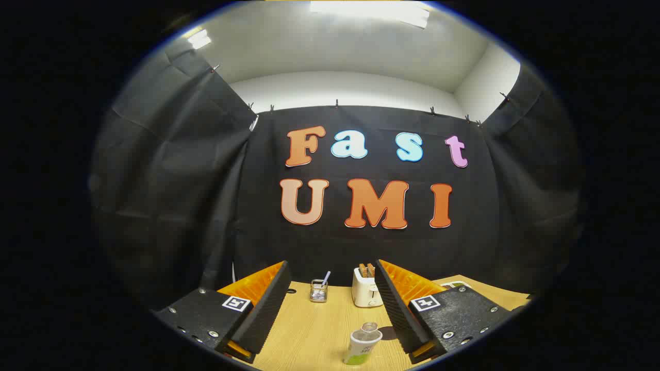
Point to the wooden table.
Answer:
(310,330)

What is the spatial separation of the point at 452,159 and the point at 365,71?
171.1 cm

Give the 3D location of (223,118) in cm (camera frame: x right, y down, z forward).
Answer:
(-70.7, -54.3, 80.9)

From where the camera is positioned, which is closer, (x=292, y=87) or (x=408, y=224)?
(x=408, y=224)

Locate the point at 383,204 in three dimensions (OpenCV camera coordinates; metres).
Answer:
(0.268, 0.079, 0.892)

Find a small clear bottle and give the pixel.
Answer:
(363, 343)

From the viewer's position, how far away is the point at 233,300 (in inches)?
2.53

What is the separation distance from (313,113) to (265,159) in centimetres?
56.3

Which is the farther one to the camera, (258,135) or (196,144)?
(258,135)

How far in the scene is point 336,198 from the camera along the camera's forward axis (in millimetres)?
931

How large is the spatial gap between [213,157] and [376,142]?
0.99 meters

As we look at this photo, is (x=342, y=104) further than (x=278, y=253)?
Yes

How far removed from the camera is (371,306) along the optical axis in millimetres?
484

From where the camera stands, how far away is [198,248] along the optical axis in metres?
0.61

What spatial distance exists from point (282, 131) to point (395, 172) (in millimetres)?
848

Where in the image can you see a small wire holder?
[319, 290]

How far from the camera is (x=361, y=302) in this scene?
493 millimetres

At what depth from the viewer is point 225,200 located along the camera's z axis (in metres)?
0.83

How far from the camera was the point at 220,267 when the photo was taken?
67.9cm

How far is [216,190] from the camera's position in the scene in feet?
2.57

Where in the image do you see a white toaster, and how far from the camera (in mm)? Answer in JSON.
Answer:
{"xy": [364, 289], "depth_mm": 507}
